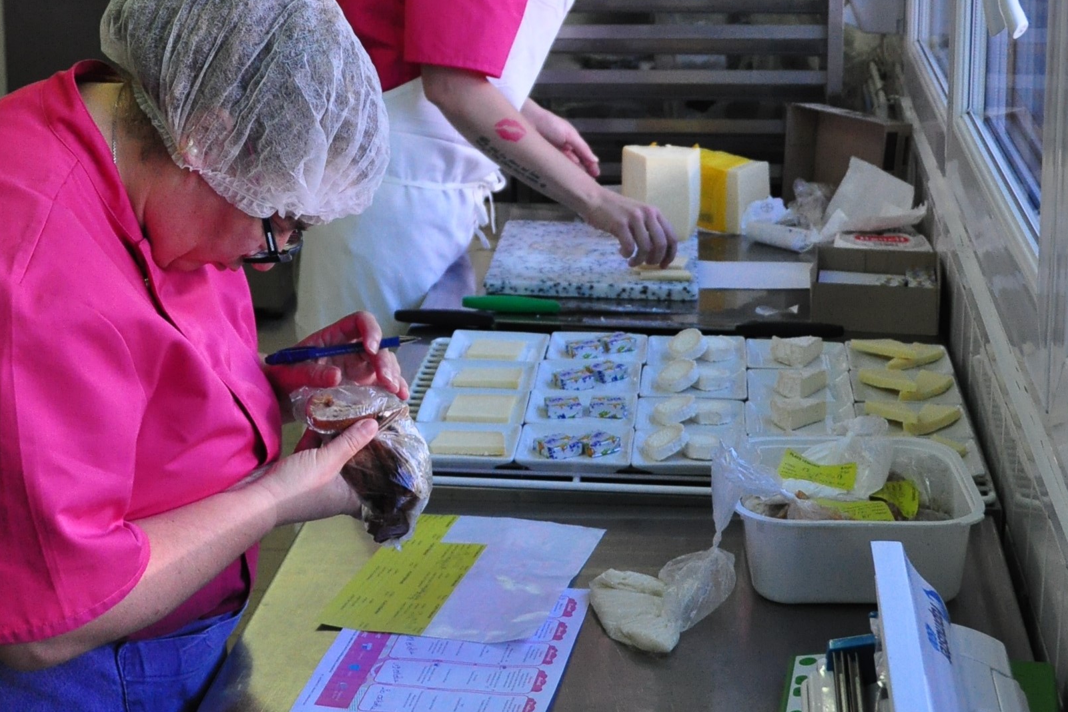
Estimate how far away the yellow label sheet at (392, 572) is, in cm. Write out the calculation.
Opposite edges: (457, 516), (355, 628)
Actual size parallel to the image plane: about 15.8 cm
Size in pixels = sqrt((457 - 355)^2 + (628 - 516)^2) = 151 px
Focal length: about 1540 px
Distance from the camera = focal length * actual size / size in pixels = 1540 * 15.8 / 151 = 161.1 cm
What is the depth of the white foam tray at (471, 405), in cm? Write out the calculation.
Opposite edges: (420, 405), (523, 406)
Actual size parallel to the image plane: about 13.4 cm
Size in pixels = sqrt((523 - 420)^2 + (406 - 405)^2) = 103 px
Distance from the camera = focal length * actual size / size in pixels = 1540 * 13.4 / 103 = 200.3 cm
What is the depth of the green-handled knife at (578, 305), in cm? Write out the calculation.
Opposite edges: (462, 304), (695, 307)
Actual size parallel to the image plane: about 37.1 cm
Size in pixels = sqrt((695 - 462)^2 + (307 - 304)^2) = 233 px
Distance from the camera = focal length * actual size / size in pixels = 1540 * 37.1 / 233 = 245.2 cm
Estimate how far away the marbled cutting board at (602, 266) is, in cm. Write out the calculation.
Opposite edges: (494, 254), (697, 263)
Actual size parallel to the image plane: about 34.1 cm
Size in pixels = sqrt((697 - 494)^2 + (263 - 254)^2) = 203 px
Distance from the camera = focal length * actual size / size in pixels = 1540 * 34.1 / 203 = 258.7 cm
